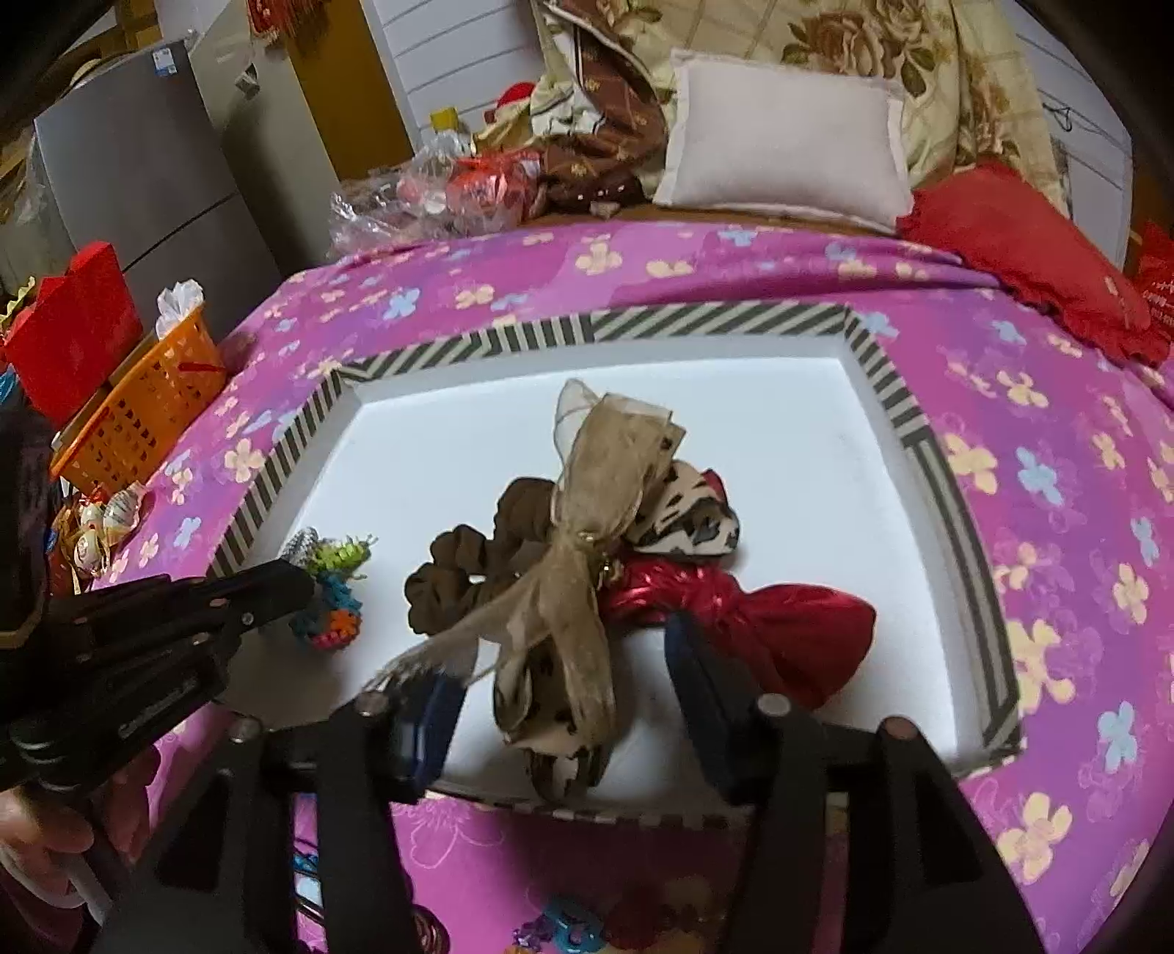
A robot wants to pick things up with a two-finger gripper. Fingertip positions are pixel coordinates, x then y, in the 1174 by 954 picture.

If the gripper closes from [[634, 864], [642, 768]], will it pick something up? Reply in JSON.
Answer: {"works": true}

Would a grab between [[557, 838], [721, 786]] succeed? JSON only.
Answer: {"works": false, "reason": "finger_hits_object"}

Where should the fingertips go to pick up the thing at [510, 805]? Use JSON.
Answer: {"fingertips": [[458, 819], [747, 793]]}

